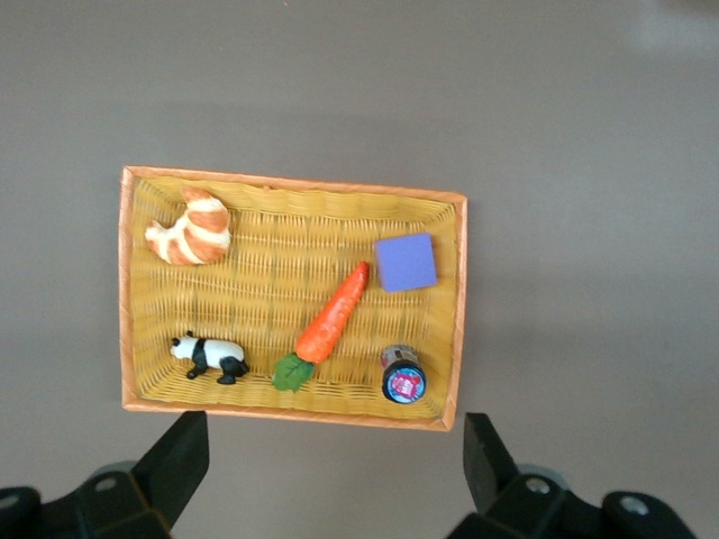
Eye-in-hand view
Operator: How far forward until the jaws are level with the basket near (x=300, y=233) (centimetres)? No need to be exact.
Robot: ~40cm.
Operator: How much lateral travel brings the tool tip in line with the basket near (x=300, y=233) (centimetres)? No need to be exact.
Robot: Left 7cm.
Operator: in gripper frame, up/down to the basket near (x=300, y=233) (centimetres)? No need to be exact.
Robot: Up 8cm.
